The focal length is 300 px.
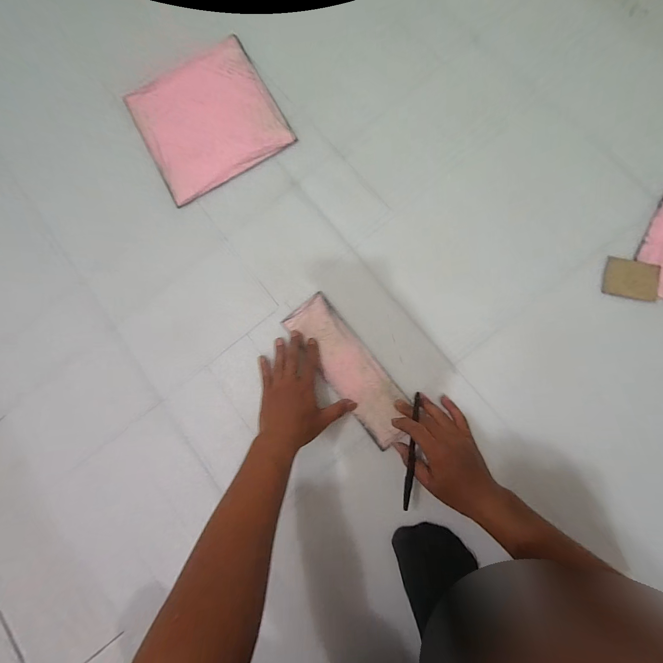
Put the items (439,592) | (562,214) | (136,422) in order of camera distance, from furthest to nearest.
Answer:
(136,422) > (562,214) > (439,592)

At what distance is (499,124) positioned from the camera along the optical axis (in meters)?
0.46

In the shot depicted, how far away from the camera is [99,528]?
48.7 centimetres

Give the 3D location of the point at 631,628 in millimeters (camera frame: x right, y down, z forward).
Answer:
(242, 239, 242)

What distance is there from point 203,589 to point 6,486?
0.51 metres

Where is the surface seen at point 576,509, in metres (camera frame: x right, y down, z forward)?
(0.331, 0.241, 0.407)

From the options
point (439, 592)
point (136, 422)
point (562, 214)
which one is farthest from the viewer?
point (136, 422)

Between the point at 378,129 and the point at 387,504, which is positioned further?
the point at 378,129

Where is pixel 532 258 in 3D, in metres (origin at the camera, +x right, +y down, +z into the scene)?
(0.296, -0.107, 0.443)

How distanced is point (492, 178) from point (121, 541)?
2.651ft

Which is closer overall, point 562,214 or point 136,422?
point 562,214

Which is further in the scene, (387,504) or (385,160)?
(385,160)

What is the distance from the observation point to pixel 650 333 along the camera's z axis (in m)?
0.44

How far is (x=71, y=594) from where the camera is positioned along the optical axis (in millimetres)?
479

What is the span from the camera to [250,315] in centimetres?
48.7

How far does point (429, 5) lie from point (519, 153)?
12.36 inches

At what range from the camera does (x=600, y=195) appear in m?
0.44

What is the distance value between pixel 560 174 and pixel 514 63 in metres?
0.20

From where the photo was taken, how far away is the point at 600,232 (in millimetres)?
442

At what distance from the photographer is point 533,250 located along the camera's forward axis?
0.44 m

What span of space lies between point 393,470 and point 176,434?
344 mm

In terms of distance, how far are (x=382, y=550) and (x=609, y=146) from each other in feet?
2.24

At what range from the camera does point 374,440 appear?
0.45 metres
